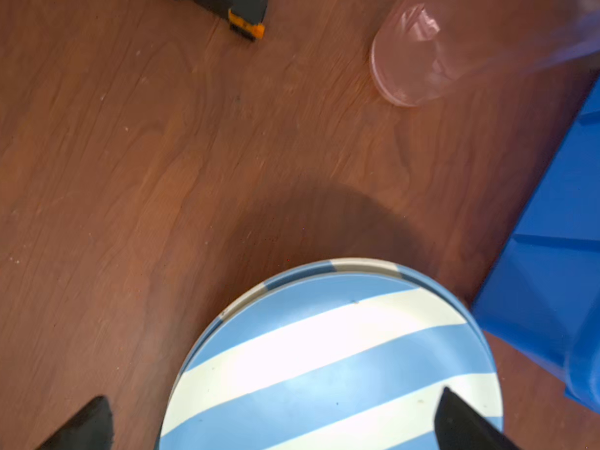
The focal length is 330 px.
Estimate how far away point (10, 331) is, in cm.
20.2
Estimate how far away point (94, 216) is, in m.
0.207
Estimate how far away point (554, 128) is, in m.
0.257
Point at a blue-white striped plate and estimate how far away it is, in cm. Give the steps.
Position in the image: (318, 371)
Opposite edges: (176, 381), (497, 380)
Size in pixels = √((497 − 176)² + (381 − 380)²) = 321 px
True size ≈ 18.6 cm
Distance = focal length × true size ÷ size in pixels = 330 × 18.6 ÷ 321 = 19.1 cm
